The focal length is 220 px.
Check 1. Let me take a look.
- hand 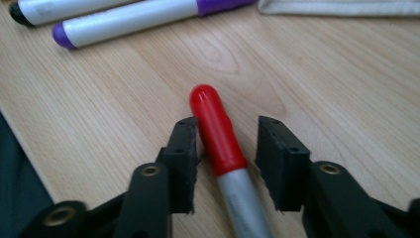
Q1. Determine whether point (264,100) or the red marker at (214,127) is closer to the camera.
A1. red marker at (214,127)

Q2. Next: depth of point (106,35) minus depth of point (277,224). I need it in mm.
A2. 49

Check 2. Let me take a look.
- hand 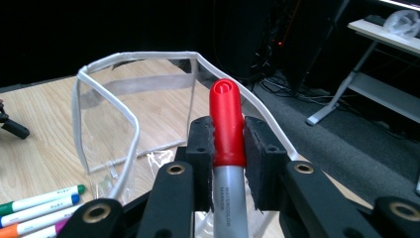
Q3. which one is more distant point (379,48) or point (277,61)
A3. point (277,61)

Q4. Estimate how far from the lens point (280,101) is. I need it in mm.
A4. 1839

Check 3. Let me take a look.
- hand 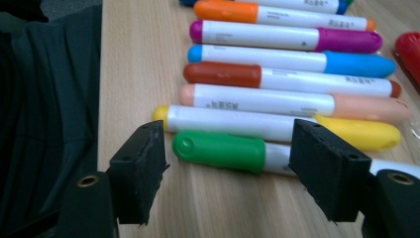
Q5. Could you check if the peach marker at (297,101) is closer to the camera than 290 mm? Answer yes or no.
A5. yes

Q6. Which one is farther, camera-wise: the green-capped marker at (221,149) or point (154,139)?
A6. green-capped marker at (221,149)

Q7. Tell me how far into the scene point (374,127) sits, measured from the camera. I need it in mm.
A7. 116

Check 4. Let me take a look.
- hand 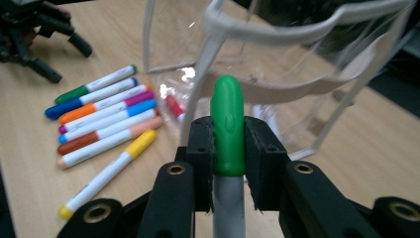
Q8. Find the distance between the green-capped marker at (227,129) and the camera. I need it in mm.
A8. 95

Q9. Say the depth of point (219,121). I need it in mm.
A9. 97

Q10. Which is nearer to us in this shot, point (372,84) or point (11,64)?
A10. point (11,64)

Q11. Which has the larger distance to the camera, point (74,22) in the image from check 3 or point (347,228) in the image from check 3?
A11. point (74,22) in the image from check 3

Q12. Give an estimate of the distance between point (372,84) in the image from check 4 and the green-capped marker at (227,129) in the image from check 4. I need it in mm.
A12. 1946

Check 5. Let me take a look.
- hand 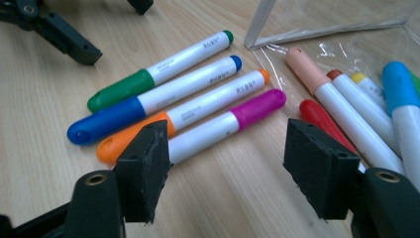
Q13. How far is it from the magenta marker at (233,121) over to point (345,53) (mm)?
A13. 157

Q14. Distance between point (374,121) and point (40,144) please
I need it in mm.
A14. 224

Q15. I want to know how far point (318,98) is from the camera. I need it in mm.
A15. 168

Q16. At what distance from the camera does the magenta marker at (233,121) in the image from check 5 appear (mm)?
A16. 140

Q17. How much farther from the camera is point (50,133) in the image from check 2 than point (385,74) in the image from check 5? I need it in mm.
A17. 241

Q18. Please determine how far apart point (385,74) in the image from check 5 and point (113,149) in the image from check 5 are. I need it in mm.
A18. 222

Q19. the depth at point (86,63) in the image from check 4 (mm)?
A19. 381

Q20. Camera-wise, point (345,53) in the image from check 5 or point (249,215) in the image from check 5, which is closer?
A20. point (249,215) in the image from check 5

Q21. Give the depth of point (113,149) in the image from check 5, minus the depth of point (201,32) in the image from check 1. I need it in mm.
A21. -22

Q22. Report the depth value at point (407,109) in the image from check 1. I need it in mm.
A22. 121

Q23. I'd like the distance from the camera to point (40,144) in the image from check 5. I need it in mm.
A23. 137

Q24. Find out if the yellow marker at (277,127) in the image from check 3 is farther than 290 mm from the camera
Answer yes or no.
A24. no

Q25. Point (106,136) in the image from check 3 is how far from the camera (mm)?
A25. 125

